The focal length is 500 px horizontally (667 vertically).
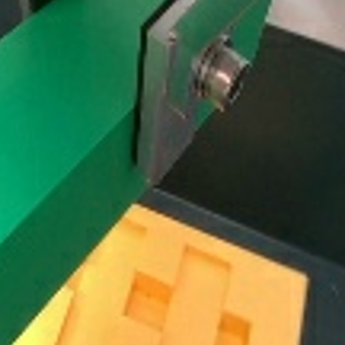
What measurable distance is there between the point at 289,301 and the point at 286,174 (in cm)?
9.3

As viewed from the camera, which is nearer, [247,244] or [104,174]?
[104,174]

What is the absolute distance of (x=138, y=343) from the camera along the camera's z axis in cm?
37.8

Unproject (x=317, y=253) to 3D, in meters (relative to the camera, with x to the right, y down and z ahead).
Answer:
(0.134, 0.058, 0.501)

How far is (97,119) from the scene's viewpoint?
0.117m

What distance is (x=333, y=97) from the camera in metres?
0.421

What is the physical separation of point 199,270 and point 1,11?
0.256 m

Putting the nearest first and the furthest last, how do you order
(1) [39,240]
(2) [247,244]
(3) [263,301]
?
(1) [39,240] → (3) [263,301] → (2) [247,244]

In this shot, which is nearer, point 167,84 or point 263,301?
point 167,84

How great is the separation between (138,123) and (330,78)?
0.318 m

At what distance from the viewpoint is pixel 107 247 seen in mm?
425

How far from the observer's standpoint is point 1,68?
12.0 centimetres

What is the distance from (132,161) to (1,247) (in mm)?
46

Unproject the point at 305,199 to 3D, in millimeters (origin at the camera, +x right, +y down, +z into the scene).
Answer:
(116, 19, 476)

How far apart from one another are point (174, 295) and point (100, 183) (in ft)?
0.985

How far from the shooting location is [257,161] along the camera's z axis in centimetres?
46.8

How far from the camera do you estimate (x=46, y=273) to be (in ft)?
0.382

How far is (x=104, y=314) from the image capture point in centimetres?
39.5

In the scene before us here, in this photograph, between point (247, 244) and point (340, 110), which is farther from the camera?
point (247, 244)

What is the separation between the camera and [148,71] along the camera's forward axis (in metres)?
0.116

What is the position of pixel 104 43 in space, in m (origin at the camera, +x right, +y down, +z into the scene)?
(-0.018, -0.026, 0.132)

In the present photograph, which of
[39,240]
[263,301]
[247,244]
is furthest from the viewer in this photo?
[247,244]
